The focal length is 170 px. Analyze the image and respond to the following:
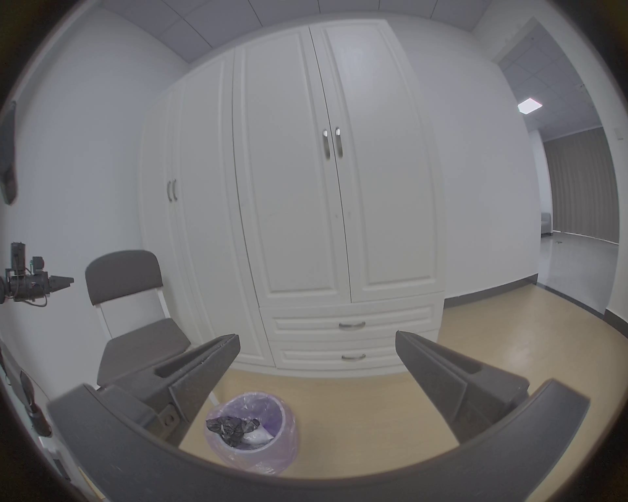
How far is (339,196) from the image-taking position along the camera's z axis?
57.9 centimetres

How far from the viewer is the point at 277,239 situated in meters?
0.641

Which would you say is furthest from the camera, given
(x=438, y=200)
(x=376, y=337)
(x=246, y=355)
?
(x=246, y=355)

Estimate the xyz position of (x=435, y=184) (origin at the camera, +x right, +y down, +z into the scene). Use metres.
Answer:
(0.447, -0.244, 0.514)

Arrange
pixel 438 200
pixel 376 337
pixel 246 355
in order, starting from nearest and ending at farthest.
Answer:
1. pixel 438 200
2. pixel 376 337
3. pixel 246 355

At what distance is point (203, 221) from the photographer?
674mm

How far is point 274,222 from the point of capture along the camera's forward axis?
2.067 feet

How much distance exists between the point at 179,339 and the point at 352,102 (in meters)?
1.085

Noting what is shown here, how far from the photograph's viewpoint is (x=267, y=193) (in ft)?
2.008

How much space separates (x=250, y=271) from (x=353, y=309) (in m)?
0.451

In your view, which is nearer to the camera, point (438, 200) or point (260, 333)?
point (438, 200)

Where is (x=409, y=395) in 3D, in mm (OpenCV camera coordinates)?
(425, 645, 550)

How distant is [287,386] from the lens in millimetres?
723

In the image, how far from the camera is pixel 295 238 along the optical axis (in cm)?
63.0

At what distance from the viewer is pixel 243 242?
0.663m

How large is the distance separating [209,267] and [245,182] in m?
0.421

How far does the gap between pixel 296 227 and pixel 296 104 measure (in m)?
0.488

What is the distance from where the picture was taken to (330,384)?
0.710 meters

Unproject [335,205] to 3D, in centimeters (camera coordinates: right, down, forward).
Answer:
(7.8, -16.2, 58.7)

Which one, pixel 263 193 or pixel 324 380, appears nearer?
pixel 263 193

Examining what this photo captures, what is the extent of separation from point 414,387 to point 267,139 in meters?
1.248

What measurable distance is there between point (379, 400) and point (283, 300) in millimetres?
628
